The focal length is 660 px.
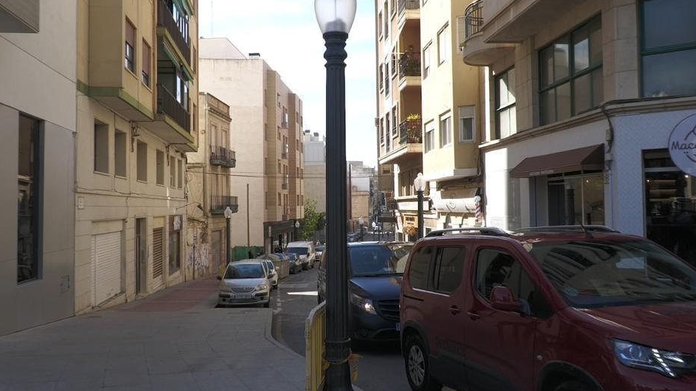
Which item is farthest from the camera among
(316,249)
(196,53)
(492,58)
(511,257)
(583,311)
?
(316,249)

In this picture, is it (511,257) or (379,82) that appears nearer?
(511,257)

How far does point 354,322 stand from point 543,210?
790cm

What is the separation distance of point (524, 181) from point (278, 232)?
48.8 m

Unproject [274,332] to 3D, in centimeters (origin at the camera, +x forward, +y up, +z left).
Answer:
(1373, -287, 153)

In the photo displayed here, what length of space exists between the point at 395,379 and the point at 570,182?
8.16m

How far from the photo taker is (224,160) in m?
47.5

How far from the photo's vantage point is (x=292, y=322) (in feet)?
51.4

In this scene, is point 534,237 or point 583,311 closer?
point 583,311

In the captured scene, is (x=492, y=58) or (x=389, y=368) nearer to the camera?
(x=389, y=368)

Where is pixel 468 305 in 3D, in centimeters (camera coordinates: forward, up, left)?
(642, -106, -116)

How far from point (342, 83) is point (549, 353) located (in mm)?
2844

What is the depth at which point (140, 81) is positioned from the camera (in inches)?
747

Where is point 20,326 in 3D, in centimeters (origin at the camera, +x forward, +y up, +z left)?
(1207, -244, 607)

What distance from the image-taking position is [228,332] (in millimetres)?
12137

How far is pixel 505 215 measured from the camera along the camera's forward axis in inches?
707

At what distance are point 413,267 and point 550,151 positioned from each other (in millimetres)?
8104

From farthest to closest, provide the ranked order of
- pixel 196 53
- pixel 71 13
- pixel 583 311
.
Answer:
pixel 196 53, pixel 71 13, pixel 583 311

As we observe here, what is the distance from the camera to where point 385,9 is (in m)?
35.5

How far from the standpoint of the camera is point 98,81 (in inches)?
645

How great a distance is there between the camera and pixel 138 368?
8.44 meters

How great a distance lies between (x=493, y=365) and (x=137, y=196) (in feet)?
58.5

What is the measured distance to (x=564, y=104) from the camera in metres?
14.8
